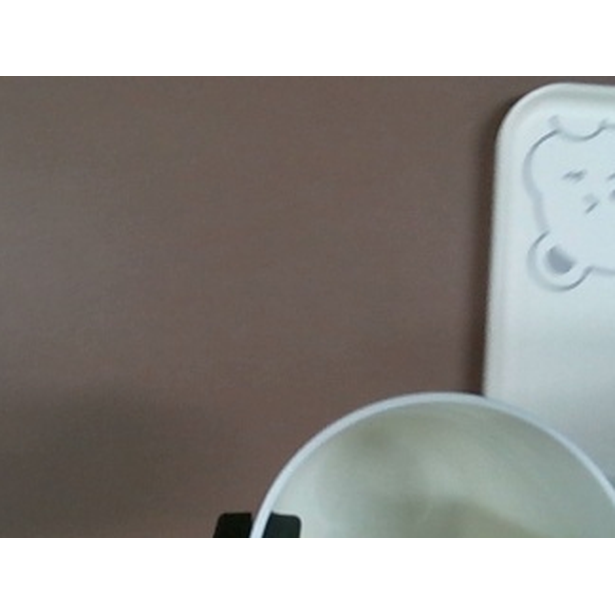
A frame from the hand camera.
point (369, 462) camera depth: 0.21 m
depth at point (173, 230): 0.38 m
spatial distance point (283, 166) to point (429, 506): 0.22 m
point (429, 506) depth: 0.20 m
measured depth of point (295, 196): 0.38 m
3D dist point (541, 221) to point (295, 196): 0.13 m
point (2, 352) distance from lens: 0.37 m
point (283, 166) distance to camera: 0.38 m
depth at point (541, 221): 0.38 m
